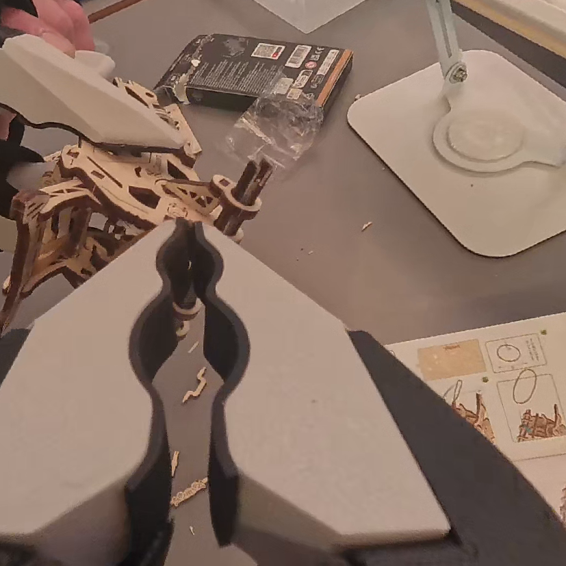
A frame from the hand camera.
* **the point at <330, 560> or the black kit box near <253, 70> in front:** the point at <330, 560>
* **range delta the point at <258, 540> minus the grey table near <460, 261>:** -40.2 cm
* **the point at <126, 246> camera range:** 18.3 cm
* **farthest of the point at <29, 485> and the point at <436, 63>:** the point at <436, 63>
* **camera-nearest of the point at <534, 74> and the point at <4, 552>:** the point at <4, 552>
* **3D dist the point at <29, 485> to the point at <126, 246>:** 12.7 cm
